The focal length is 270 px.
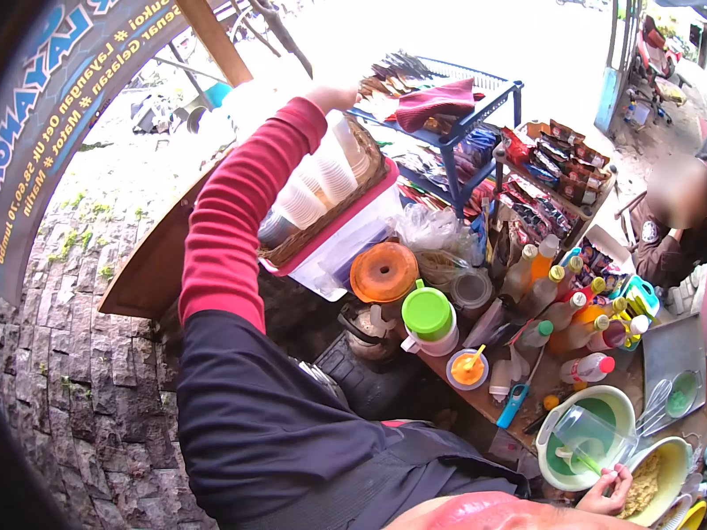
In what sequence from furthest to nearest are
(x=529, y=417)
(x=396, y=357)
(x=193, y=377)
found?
(x=396, y=357) > (x=529, y=417) > (x=193, y=377)

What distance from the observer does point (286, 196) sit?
1.553 feet

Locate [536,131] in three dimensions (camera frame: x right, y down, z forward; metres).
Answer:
(0.395, -0.297, 0.449)

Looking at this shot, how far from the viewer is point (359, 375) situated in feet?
3.121

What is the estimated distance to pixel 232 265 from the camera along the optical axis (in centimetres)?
22.7

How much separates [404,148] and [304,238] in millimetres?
373

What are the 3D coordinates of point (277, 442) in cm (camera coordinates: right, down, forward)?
(-5.5, 11.9, 15.1)

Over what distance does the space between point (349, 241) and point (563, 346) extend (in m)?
0.564

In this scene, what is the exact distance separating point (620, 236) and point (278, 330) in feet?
4.553

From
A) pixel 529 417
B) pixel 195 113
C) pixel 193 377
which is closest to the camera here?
pixel 193 377

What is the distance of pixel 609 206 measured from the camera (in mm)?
647

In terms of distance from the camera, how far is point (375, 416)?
86.5 centimetres

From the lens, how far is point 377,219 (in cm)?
62.8

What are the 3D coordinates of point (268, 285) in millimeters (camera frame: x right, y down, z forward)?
(-317, 77, 976)

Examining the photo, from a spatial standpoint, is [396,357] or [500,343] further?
[396,357]

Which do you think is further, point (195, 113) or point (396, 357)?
point (195, 113)

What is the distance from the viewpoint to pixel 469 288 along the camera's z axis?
590 mm

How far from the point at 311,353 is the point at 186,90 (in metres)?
2.049

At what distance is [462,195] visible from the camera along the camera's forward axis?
54.3 centimetres

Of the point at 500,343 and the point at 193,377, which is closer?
the point at 193,377

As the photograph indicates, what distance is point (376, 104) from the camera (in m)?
0.502

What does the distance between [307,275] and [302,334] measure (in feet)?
2.374

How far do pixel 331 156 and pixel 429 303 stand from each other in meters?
0.339
